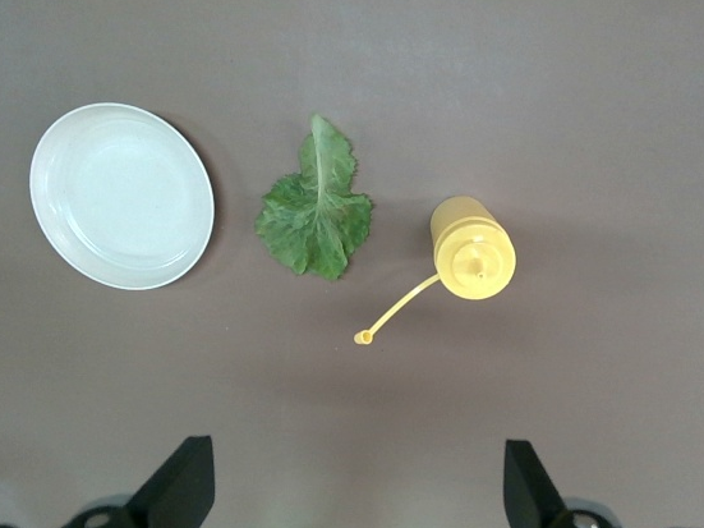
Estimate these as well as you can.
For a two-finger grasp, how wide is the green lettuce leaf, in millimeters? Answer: 110
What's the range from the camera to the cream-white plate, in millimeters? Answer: 541
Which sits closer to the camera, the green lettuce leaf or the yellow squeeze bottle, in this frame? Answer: yellow squeeze bottle
